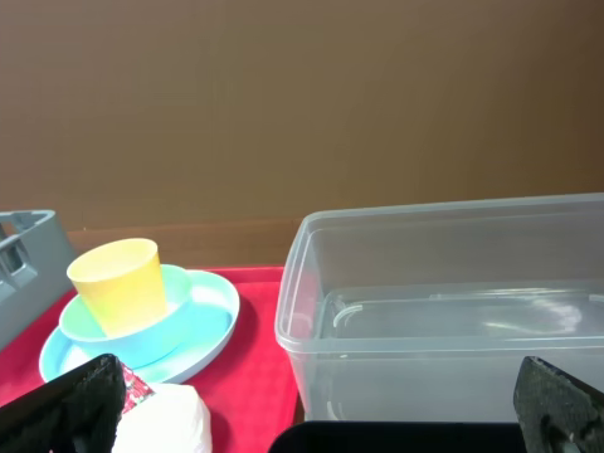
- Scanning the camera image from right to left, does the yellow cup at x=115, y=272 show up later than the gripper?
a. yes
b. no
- a
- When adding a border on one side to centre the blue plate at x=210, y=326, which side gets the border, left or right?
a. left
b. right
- a
